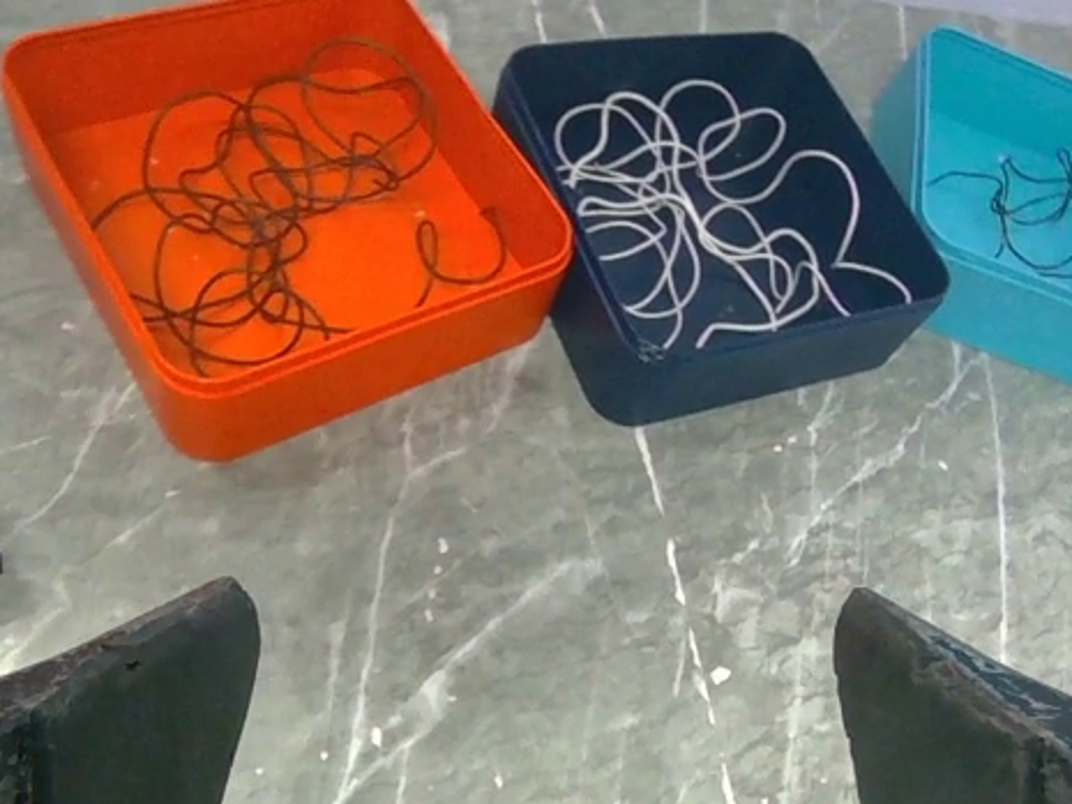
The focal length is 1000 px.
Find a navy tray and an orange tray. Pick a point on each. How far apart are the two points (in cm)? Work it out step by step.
Navy tray: at (648, 383), depth ≈ 43.3 cm
Orange tray: at (93, 77), depth ≈ 43.1 cm
Offset across the image ≈ 27.7 cm
Depth offset = 43.3 - 43.1 = 0.2 cm
Distance = √(offset across the image² + depth offset²) = √(27.7² + 0.2²) = 27.7 cm
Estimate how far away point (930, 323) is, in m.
0.546
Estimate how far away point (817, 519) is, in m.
0.472
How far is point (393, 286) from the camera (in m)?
0.461
